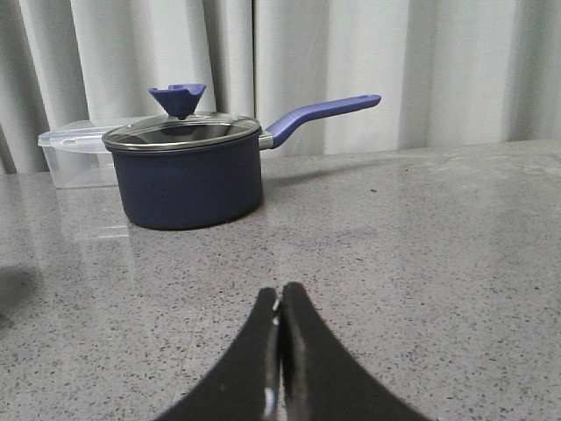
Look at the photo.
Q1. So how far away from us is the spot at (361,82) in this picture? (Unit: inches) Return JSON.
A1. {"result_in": 26.1}

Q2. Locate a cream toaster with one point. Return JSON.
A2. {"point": null}

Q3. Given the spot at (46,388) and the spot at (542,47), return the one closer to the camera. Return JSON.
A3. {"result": "spot at (46,388)"}

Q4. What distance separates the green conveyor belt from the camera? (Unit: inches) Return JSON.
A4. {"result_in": null}

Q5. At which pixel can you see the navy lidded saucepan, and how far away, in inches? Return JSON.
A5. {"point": [189, 174], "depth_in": 16.4}

